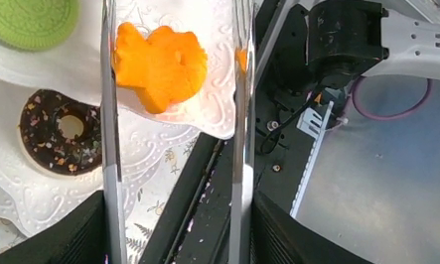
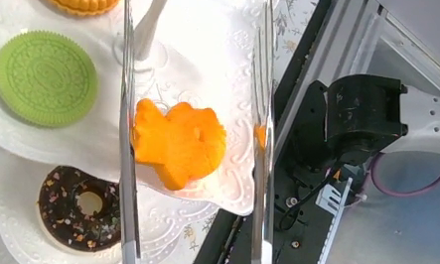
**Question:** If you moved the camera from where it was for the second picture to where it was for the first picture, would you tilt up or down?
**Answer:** Down

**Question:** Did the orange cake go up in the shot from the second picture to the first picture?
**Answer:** Yes

